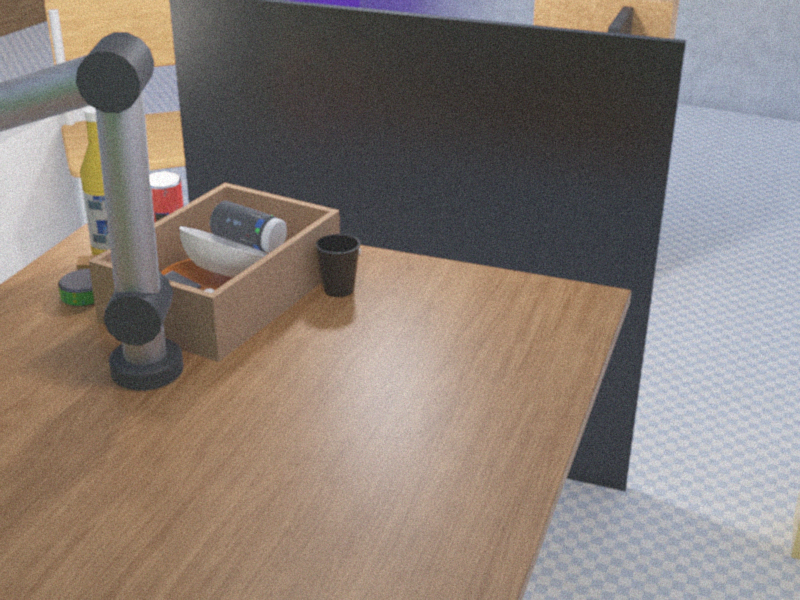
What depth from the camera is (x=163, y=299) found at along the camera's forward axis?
1.699 metres

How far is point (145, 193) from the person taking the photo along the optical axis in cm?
160.2

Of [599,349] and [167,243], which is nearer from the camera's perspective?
[599,349]

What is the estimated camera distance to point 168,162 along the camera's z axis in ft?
10.584

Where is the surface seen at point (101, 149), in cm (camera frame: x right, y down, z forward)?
(-42.4, -21.4, 156.3)

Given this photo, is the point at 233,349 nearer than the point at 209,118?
Yes

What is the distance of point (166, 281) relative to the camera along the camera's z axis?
1735 millimetres

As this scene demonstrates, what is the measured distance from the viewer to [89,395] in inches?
67.45

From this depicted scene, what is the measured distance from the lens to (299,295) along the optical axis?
197.8cm

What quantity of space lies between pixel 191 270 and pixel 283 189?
592mm

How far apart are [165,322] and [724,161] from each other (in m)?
3.187

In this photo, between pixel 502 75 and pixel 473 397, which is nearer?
pixel 473 397

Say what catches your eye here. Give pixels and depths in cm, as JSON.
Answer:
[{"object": "cup", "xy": [338, 263], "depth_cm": 194.6}, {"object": "jar", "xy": [247, 226], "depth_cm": 194.3}]

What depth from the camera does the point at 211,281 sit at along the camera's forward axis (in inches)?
79.33

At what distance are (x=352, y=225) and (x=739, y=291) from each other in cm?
153.1

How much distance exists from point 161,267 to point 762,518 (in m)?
1.492

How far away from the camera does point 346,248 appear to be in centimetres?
200.7

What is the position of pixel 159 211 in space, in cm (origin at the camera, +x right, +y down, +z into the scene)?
(-47.5, -17.5, 217.5)
